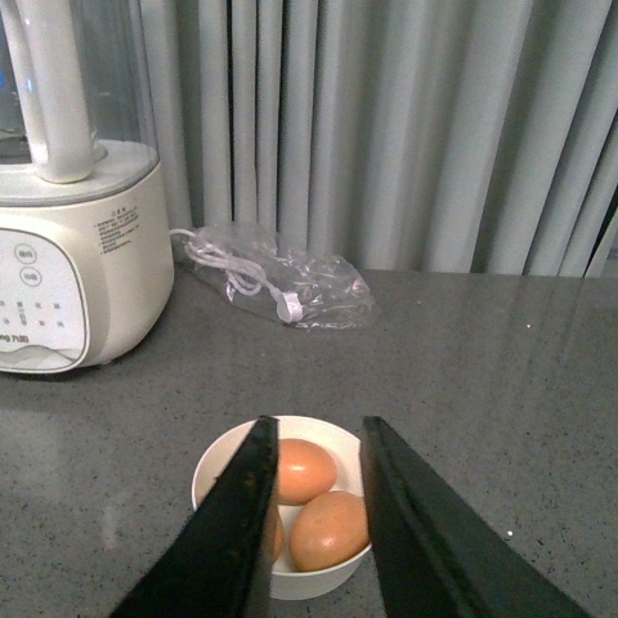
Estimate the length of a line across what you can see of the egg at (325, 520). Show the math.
Physical size ≈ 4.1 cm
Edge pixels: (321, 494), (333, 565)
Apparent size = √((333 - 321)² + (565 - 494)²) = 72 px
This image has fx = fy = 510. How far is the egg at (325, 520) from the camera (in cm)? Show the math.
Distance from the camera = focal length · physical size / apparent size = 510 · 4.1 / 72 = 29.0 cm
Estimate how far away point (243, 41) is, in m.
0.533
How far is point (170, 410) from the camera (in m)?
0.433
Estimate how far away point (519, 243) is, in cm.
65.9
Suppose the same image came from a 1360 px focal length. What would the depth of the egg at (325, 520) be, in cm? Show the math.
Distance from the camera = focal length · physical size / apparent size = 1360 · 4.1 / 72 = 77.4 cm
